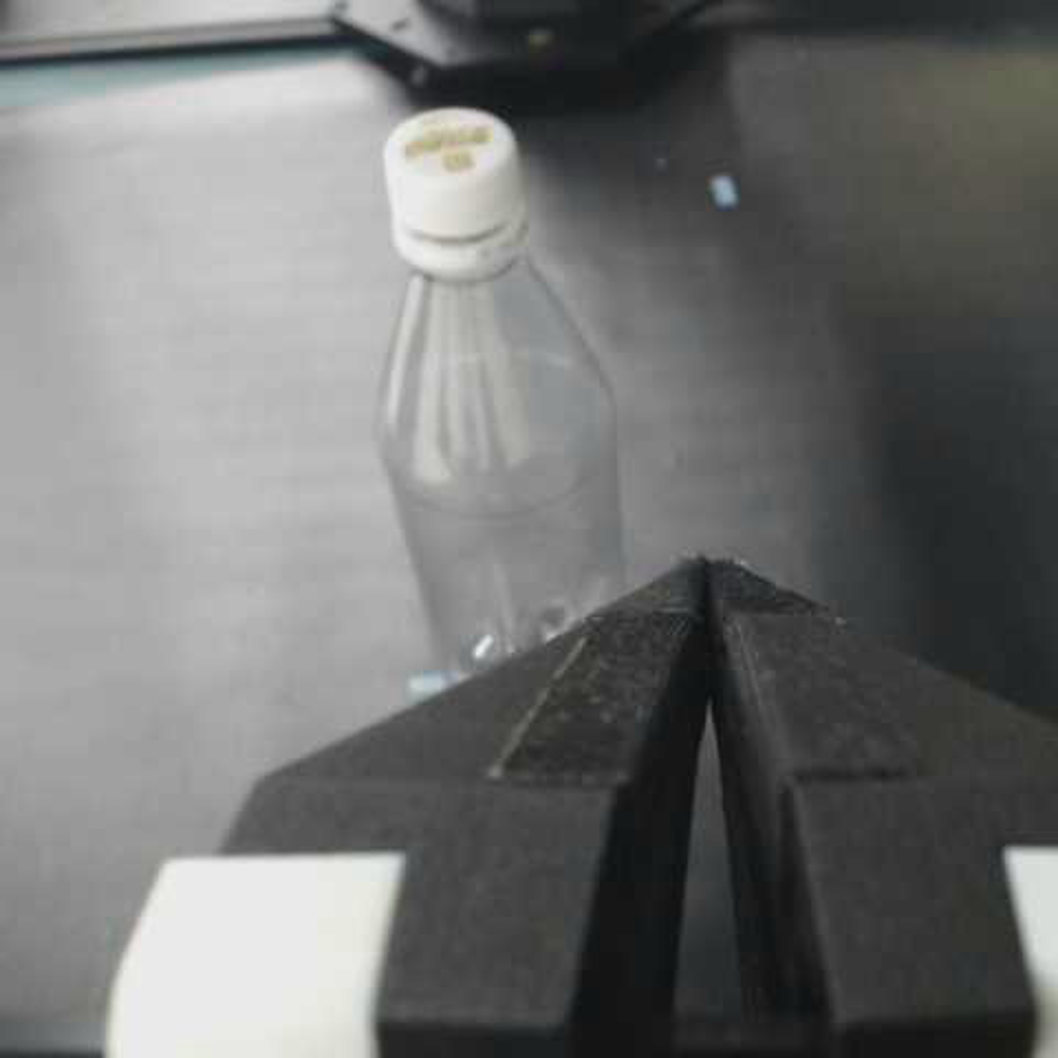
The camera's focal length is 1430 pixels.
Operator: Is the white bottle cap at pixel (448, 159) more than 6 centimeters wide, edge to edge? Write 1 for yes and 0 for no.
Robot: 0
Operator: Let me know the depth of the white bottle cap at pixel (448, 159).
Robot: Around 33.7 centimeters
